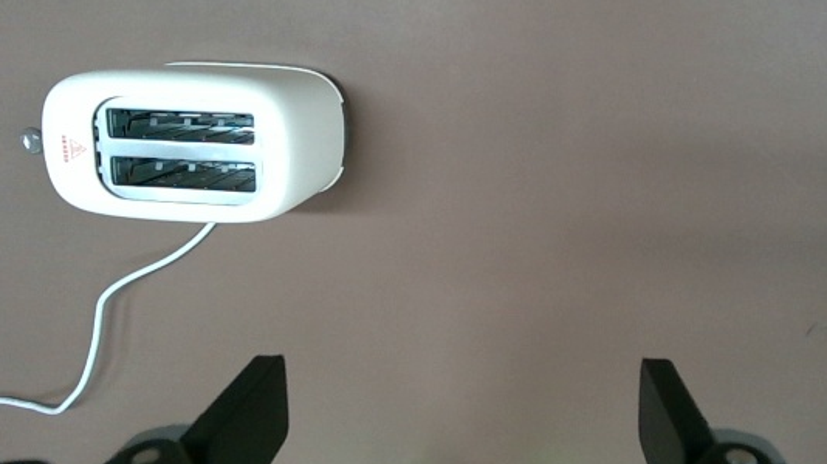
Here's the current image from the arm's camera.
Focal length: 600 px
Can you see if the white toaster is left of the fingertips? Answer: yes
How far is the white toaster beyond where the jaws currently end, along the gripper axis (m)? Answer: The white toaster is 0.363 m ahead.
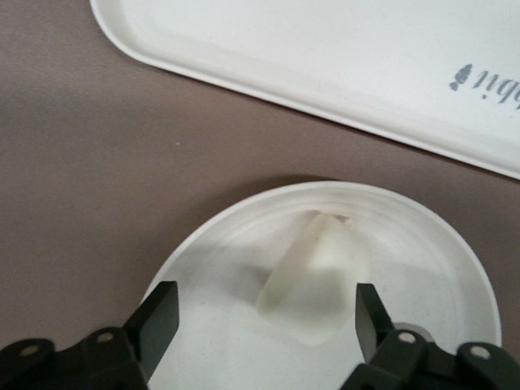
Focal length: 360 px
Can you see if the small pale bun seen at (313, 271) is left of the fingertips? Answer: no
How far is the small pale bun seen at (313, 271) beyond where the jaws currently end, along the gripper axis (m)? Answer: The small pale bun seen at (313, 271) is 0.008 m ahead.
